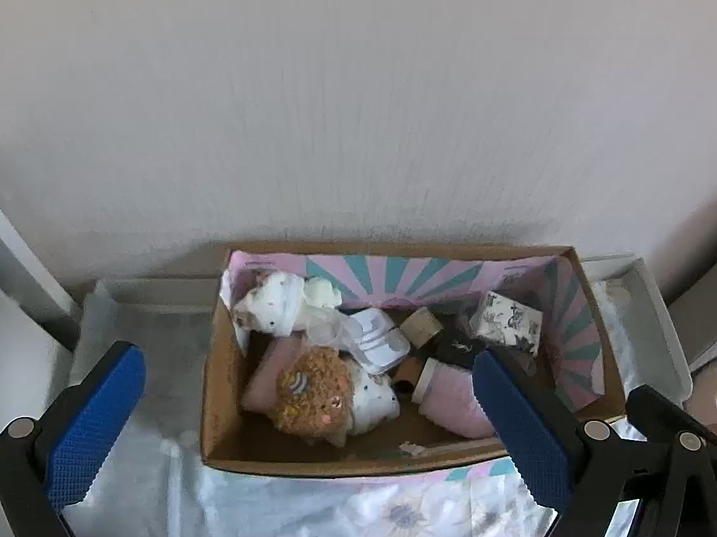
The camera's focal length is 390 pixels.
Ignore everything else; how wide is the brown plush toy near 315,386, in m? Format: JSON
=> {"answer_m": 0.052}
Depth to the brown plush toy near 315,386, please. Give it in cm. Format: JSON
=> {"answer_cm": 25.2}
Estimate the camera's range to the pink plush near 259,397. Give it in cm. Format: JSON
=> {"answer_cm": 28.2}
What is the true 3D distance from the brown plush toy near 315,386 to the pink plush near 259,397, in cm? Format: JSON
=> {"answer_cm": 5.6}
